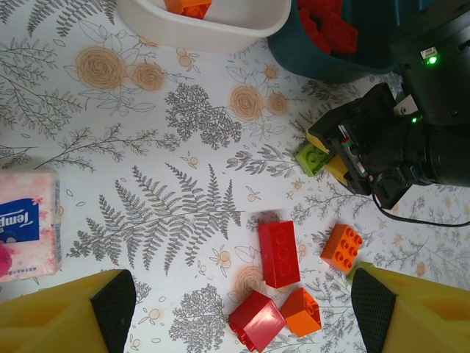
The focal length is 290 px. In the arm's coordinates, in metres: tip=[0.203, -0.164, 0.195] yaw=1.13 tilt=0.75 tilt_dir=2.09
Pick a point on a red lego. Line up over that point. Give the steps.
Red lego: pixel (257, 320)
Going straight down, the gripper lands at: (144, 242)
Offset right in the picture ≈ 0.096 m
Offset up in the picture ≈ -0.073 m
Picture right, in the arm's axes = (cos(yaw), sin(yaw)) = (cos(1.13), sin(1.13)) = (0.427, 0.904)
Picture up, in the arm's axes = (-sin(yaw), cos(yaw)) = (-0.904, 0.427)
Move = offset right × picture right + offset up × picture up = 0.096 × (0.427, 0.904) + (-0.073) × (-0.904, 0.427) = (0.107, 0.056) m
Goal = tip + move = (0.203, -0.164) + (0.107, 0.056) = (0.310, -0.108) m
Distance to move = √(0.107² + 0.056²) = 0.121 m
Lined up already (within 0.02 m)? 0.121 ≥ 0.02, so no
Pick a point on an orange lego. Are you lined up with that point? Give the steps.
Orange lego: pixel (345, 242)
Going straight down, the gripper lands at: (144, 242)
Offset right in the picture ≈ 0.220 m
Offset up in the picture ≈ -0.010 m
Picture right, in the arm's axes = (cos(yaw), sin(yaw)) = (cos(1.13), sin(1.13)) = (0.427, 0.904)
Picture up, in the arm's axes = (-sin(yaw), cos(yaw)) = (-0.904, 0.427)
Move = offset right × picture right + offset up × picture up = 0.220 × (0.427, 0.904) + (-0.010) × (-0.904, 0.427) = (0.103, 0.195) m
Goal = tip + move = (0.203, -0.164) + (0.103, 0.195) = (0.306, 0.031) m
Distance to move = √(0.103² + 0.195²) = 0.221 m
Lined up (within 0.02 m)? 0.221 ≥ 0.02, so no
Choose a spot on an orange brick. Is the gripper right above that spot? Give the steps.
Orange brick: pixel (193, 11)
Going straight down, the gripper lands at: (144, 242)
Offset right in the picture ≈ 0.032 m
Offset up in the picture ≈ 0.215 m
Picture right, in the arm's axes = (cos(yaw), sin(yaw)) = (cos(1.13), sin(1.13)) = (0.427, 0.904)
Picture up, in the arm's axes = (-sin(yaw), cos(yaw)) = (-0.904, 0.427)
Move = offset right × picture right + offset up × picture up = 0.032 × (0.427, 0.904) + 0.215 × (-0.904, 0.427) = (-0.181, 0.121) m
Goal = tip + move = (0.203, -0.164) + (-0.181, 0.121) = (0.022, -0.043) m
Distance to move = √((-0.181)² + 0.121²) = 0.218 m
Lined up (within 0.02 m)? 0.218 ≥ 0.02, so no
